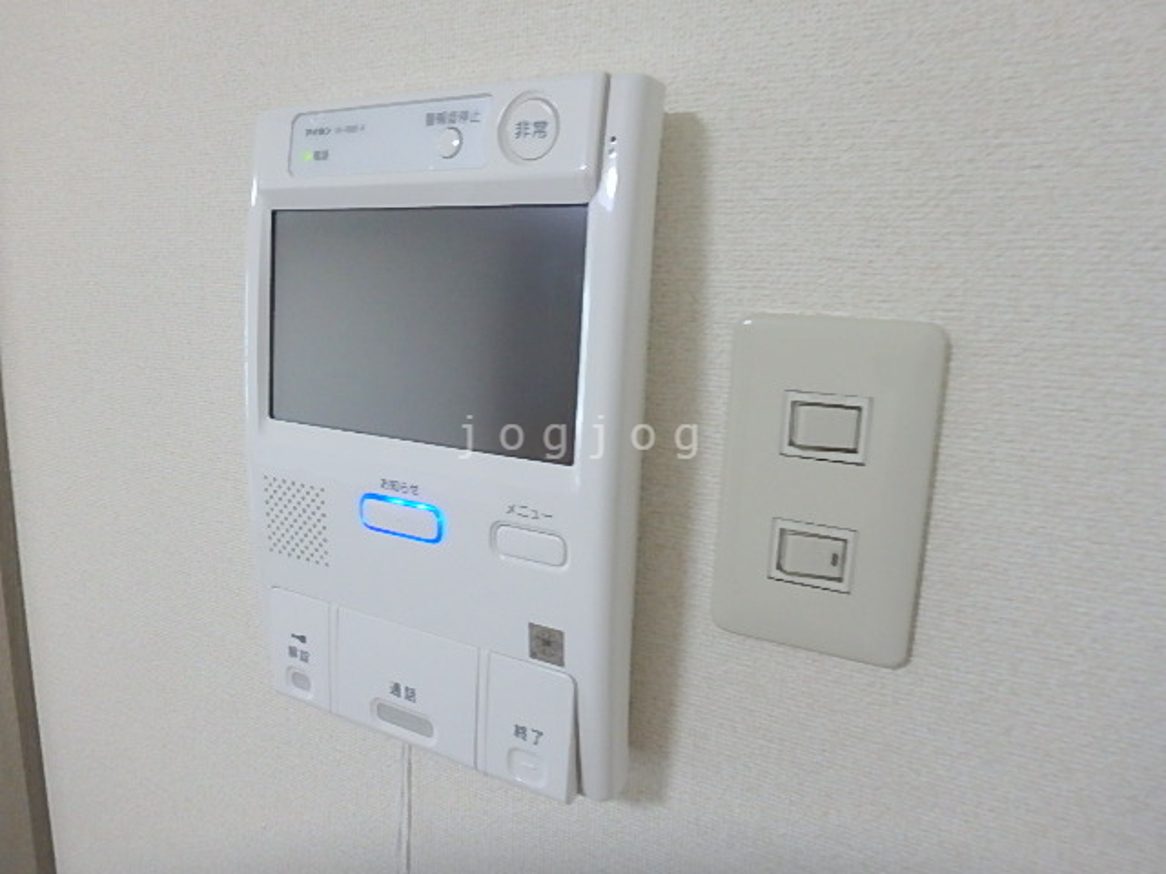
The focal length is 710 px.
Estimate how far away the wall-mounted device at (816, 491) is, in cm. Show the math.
Edge pixels: (846, 317), (806, 650)
Physical size ≈ 11.8 cm
Size in pixels = √((846 - 806)² + (650 - 317)²) = 335 px
Distance from the camera = focal length × physical size / size in pixels = 710 × 11.8 / 335 = 25.0 cm
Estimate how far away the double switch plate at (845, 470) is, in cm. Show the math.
Edge pixels: (847, 316), (810, 652)
Physical size ≈ 11.8 cm
Size in pixels = √((847 - 810)² + (652 - 316)²) = 338 px
Distance from the camera = focal length × physical size / size in pixels = 710 × 11.8 / 338 = 24.8 cm
